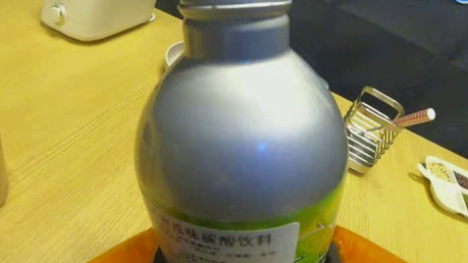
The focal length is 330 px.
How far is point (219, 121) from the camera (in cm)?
7.6
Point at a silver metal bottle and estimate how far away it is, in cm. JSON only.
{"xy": [241, 142], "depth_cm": 7.4}
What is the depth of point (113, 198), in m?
0.262
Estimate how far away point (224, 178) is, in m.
0.074
